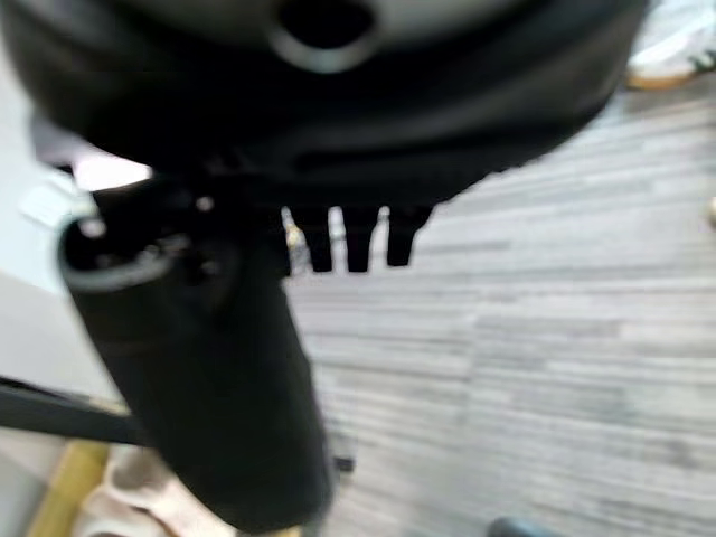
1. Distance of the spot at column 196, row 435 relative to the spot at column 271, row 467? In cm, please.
2.4 centimetres
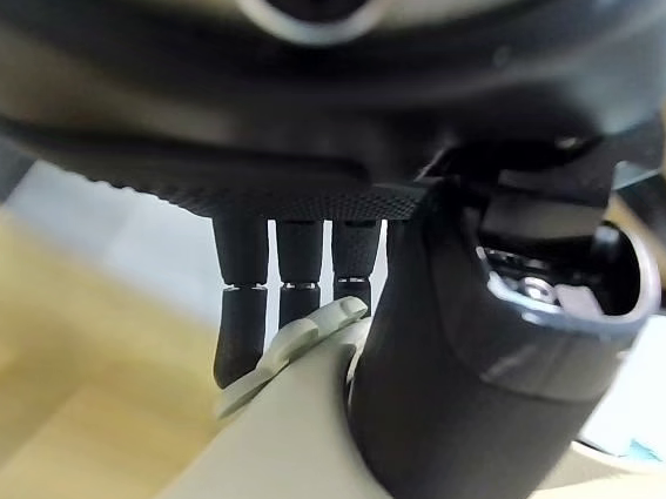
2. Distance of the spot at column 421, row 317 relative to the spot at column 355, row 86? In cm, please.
3.9 centimetres
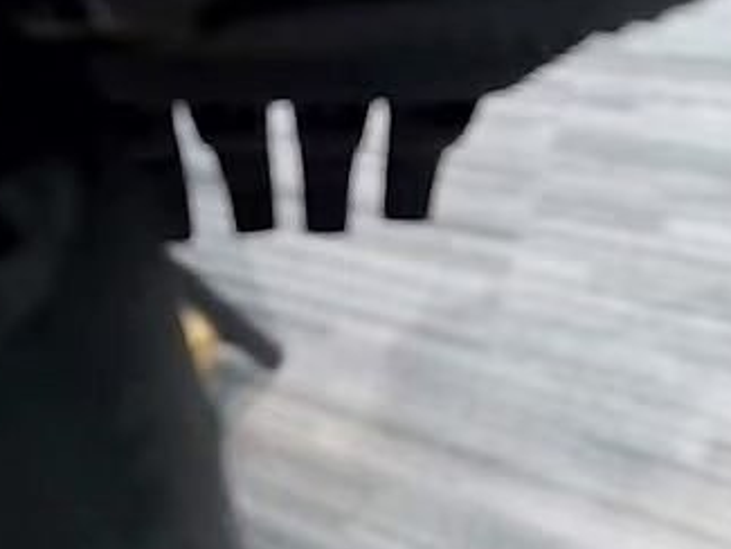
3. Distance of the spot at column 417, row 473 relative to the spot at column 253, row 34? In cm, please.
57.9 centimetres
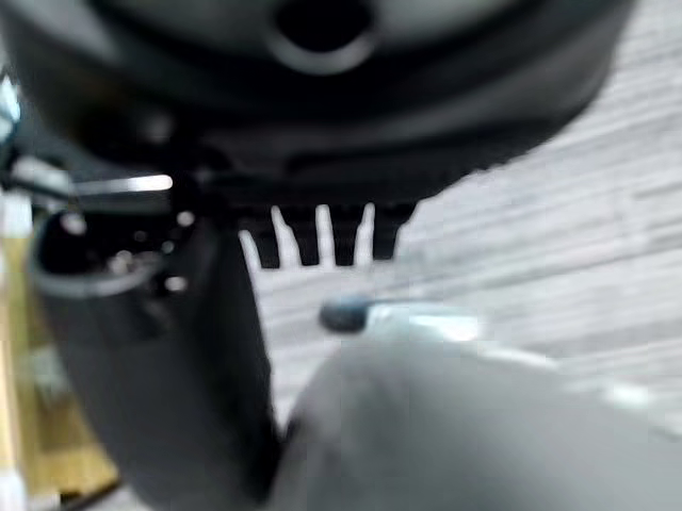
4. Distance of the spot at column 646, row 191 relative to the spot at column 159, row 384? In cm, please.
72.8 centimetres
